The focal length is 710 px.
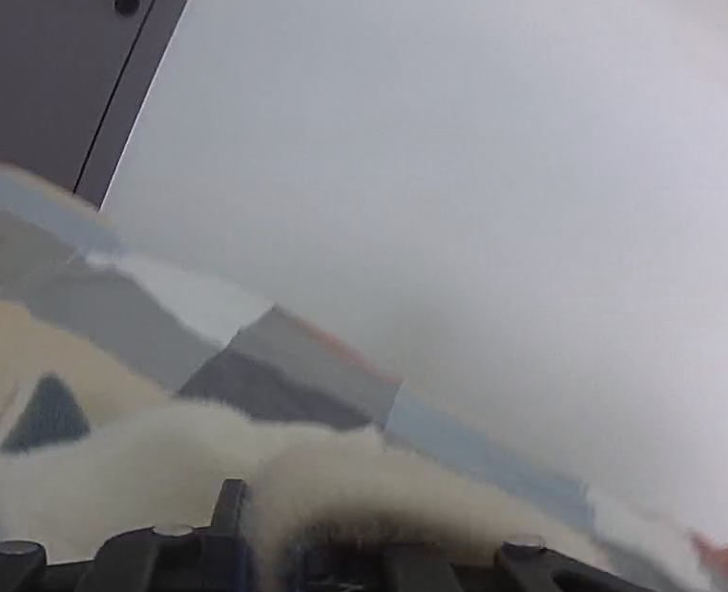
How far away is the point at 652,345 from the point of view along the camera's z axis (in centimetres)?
127.2

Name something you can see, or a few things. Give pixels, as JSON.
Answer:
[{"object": "sweater", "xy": [177, 468]}]

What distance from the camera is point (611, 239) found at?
4.088 feet

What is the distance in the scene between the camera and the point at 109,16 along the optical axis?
122.0 cm

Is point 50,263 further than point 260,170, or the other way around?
point 260,170

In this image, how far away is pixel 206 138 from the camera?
4.122 feet

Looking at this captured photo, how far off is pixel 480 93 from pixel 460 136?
0.084m

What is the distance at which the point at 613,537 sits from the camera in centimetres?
68.2

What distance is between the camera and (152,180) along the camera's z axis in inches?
50.11

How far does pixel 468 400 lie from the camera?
4.280ft

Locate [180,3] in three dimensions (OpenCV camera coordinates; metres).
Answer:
(-0.316, -0.534, 1.214)

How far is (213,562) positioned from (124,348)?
48.4 cm

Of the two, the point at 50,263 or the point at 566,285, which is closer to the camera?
the point at 50,263

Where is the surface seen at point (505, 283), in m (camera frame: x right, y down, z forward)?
(0.249, -0.024, 1.269)

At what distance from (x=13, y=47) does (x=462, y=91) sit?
846mm

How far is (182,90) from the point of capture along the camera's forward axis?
1.243 m

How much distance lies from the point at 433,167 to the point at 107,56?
0.625 meters
